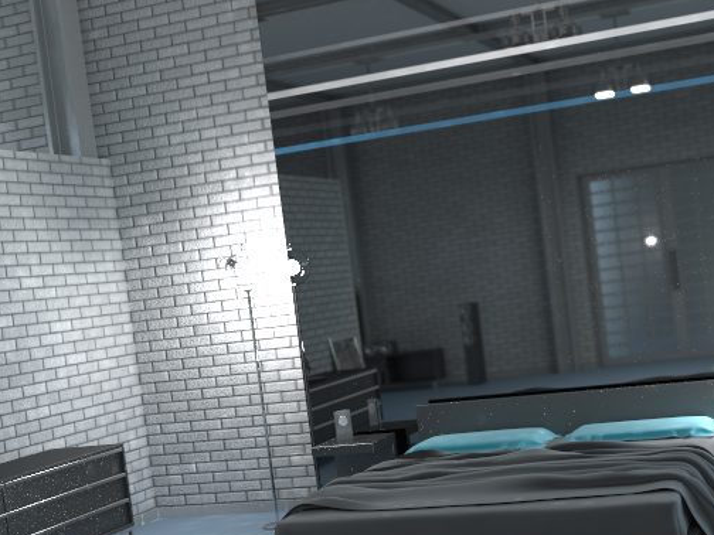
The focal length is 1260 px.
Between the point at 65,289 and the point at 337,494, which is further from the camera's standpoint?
the point at 65,289

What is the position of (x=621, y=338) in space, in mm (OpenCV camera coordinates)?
(1551, 420, 7330)

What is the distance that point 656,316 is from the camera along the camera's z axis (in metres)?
7.25

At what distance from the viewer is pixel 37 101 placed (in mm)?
8904

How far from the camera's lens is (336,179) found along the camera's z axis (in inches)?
313

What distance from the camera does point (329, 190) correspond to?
7968 mm

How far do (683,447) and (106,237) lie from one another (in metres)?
4.33

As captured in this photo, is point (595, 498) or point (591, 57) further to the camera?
point (591, 57)

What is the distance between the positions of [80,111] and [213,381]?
201cm

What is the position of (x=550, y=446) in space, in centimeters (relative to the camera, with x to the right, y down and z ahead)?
(98, 91, 631)

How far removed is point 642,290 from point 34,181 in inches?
148

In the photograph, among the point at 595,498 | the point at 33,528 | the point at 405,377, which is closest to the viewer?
the point at 595,498

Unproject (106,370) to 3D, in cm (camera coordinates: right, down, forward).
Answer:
(-166, 68, 833)

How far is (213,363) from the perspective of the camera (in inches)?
334

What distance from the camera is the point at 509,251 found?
24.8 feet

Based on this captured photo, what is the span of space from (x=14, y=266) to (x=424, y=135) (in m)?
2.59

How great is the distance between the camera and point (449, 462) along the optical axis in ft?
21.0

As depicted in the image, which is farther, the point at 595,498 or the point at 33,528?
the point at 33,528

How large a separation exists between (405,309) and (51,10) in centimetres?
316

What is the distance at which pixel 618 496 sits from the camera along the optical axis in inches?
205

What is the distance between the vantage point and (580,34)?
7369 millimetres

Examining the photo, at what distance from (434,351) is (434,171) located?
110cm

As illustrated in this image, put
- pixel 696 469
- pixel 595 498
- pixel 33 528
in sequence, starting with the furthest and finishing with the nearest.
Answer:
pixel 33 528
pixel 696 469
pixel 595 498
